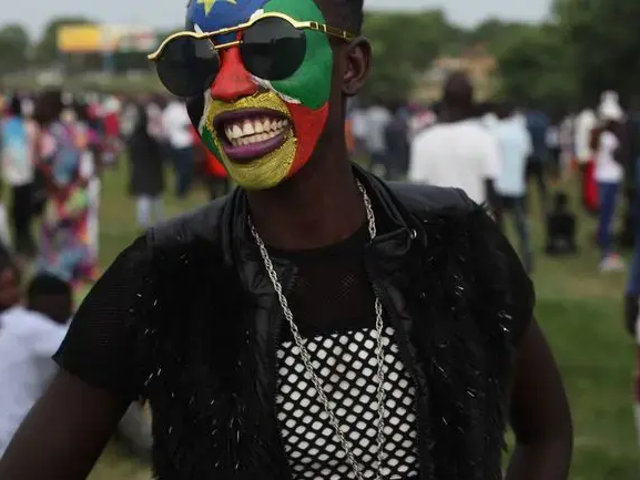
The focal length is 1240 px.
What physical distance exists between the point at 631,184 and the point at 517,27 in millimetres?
41501

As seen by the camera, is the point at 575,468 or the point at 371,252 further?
the point at 575,468

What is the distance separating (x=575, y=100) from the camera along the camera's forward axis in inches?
1522

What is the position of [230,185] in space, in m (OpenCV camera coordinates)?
(-1.14, -0.69, 15.78)

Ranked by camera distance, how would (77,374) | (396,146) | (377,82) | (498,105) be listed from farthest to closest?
(377,82), (396,146), (498,105), (77,374)

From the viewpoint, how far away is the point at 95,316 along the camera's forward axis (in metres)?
1.92

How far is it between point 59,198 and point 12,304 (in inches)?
128

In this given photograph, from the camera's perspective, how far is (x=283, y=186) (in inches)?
78.6

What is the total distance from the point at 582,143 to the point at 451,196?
15209mm

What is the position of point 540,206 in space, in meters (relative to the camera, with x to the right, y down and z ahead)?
(3.44, -0.52, 19.24)

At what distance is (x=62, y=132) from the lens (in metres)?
10.3

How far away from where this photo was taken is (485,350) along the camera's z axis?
201 centimetres

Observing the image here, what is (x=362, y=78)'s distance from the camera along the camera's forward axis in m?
2.10

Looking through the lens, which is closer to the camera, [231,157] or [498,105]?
[231,157]

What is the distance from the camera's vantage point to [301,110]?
1958mm

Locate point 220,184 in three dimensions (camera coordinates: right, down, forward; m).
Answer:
(-1.28, -0.71, 15.88)

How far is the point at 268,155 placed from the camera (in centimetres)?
193

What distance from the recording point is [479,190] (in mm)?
8265

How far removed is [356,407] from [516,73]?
43325mm

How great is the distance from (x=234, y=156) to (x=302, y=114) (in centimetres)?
13

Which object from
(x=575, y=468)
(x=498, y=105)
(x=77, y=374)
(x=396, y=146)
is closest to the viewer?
(x=77, y=374)

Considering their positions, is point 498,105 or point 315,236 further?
point 498,105

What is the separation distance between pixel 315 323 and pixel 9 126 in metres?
10.3
